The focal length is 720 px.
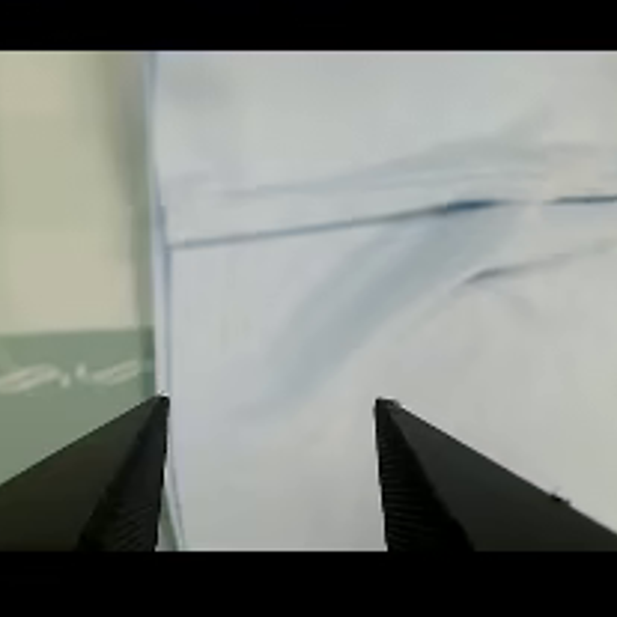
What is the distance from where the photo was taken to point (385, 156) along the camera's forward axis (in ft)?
0.88

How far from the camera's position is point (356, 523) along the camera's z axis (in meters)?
0.35

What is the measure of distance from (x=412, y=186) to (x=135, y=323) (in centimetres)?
11.8

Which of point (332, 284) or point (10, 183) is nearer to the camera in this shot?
point (10, 183)

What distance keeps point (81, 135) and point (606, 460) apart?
34.5 cm

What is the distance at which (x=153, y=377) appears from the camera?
26.8 centimetres

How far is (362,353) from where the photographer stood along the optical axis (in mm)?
306

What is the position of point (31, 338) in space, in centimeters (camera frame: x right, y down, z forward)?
(-9.5, 1.0, 24.2)

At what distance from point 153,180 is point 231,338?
0.07m

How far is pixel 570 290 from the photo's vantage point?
0.34m

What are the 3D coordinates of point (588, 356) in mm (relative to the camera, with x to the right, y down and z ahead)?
(143, 24, 372)

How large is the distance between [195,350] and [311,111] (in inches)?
3.84

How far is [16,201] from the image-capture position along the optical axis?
220 millimetres

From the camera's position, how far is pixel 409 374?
0.32 m

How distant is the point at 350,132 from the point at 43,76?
10.6 cm

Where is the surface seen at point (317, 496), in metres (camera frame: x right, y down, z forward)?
(0.004, 0.088, 0.334)

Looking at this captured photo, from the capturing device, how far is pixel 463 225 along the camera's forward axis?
0.978 feet

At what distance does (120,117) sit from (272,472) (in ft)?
0.55

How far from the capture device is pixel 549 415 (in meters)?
0.38

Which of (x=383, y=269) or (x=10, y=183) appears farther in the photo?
(x=383, y=269)
